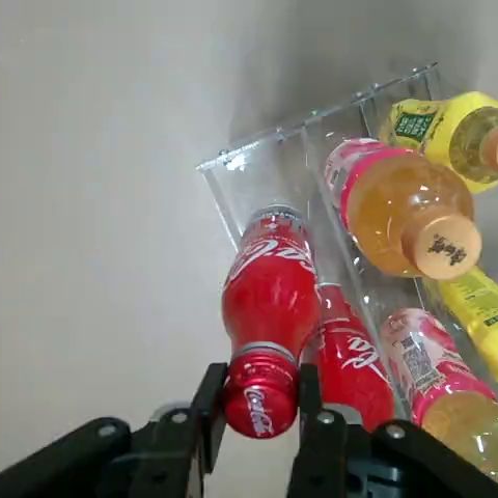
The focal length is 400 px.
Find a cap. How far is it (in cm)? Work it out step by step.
Position in the image: (442, 241)
Opposite edges: (412, 215), (469, 267)
Size in the image = √((469 - 412)² + (267 - 215)²) = 77 px
True size ≈ 3.3 cm
Distance from the camera = focal length × true size / size in the image = 400 × 3.3 / 77 = 17.1 cm
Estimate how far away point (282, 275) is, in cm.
19.2
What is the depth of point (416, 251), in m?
0.167
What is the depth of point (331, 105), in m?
0.427
